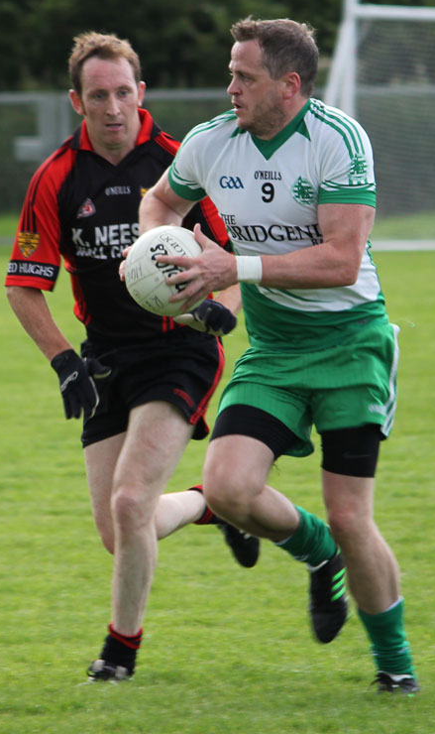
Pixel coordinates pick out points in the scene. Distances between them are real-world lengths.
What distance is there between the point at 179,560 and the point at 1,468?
3913 mm

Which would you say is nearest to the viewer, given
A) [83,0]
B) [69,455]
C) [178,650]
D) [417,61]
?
[178,650]

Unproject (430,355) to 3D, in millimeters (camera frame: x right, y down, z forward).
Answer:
(2094, -112, 22657)

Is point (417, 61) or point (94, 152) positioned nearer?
point (94, 152)

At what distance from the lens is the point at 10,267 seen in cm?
935

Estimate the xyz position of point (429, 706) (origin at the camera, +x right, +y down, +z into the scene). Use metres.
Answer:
(0.72, 1.16, 7.88)

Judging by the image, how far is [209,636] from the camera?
31.4 feet

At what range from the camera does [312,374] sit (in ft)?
27.6

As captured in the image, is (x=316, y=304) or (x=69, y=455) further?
(x=69, y=455)

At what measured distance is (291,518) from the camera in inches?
342

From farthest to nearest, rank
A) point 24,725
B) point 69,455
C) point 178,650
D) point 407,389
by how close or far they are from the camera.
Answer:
point 407,389 → point 69,455 → point 178,650 → point 24,725

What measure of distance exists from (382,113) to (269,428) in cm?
3587

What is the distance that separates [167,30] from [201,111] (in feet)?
51.4

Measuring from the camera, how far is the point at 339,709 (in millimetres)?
7845

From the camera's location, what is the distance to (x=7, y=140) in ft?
171

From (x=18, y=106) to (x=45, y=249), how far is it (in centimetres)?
4247

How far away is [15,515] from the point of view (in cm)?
1323

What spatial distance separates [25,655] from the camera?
9126 millimetres

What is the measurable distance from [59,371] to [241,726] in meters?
1.99

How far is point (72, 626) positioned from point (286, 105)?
2797 mm

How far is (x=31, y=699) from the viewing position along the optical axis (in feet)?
26.8

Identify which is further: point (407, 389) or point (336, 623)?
point (407, 389)

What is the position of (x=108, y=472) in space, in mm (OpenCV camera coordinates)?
(-445, 431, 9422)
